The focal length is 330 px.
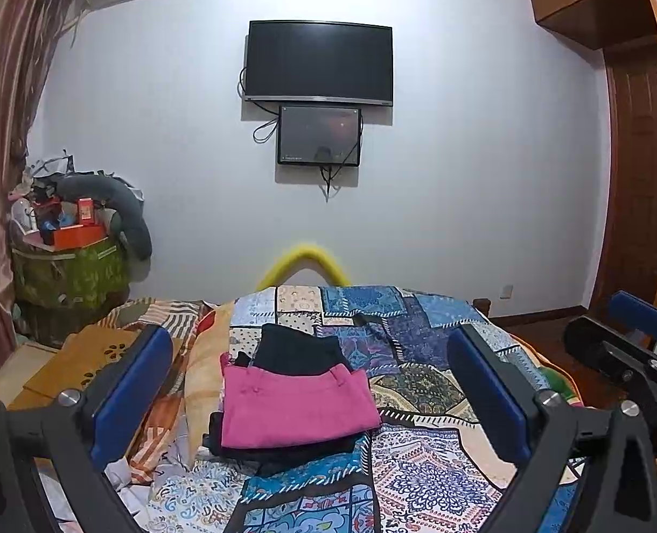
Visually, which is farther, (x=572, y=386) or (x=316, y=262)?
(x=316, y=262)

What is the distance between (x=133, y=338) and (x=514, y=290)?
6.903 feet

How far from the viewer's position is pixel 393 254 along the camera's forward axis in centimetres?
177.4

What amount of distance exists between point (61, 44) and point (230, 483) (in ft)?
7.930

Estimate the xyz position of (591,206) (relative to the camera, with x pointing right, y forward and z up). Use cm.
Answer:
(192.9, 182.5, 37.4)

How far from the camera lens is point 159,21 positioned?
1270 millimetres

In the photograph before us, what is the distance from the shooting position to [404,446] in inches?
17.69

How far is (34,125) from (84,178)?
0.663 m

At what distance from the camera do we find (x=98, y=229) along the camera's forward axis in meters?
1.312

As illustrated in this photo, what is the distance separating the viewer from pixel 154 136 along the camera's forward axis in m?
1.470

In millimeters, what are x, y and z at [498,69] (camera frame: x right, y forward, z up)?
(1030, 1502, 1122)

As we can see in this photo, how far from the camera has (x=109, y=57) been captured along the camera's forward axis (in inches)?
50.91

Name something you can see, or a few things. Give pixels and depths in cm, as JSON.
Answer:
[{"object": "heaped green basket", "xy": [71, 275], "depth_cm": 117.9}, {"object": "smaller screen", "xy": [319, 136], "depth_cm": 148.1}, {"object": "dark folded garment", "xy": [298, 345], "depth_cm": 69.5}, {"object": "wall-mounted TV", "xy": [319, 62], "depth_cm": 138.2}, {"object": "patchwork bedspread", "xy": [416, 479], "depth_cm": 35.6}]

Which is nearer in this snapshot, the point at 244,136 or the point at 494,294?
the point at 244,136

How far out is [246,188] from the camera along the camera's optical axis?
1.602 metres

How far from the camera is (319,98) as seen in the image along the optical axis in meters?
1.435

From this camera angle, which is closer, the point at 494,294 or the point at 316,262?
the point at 316,262

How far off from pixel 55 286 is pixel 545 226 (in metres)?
2.819
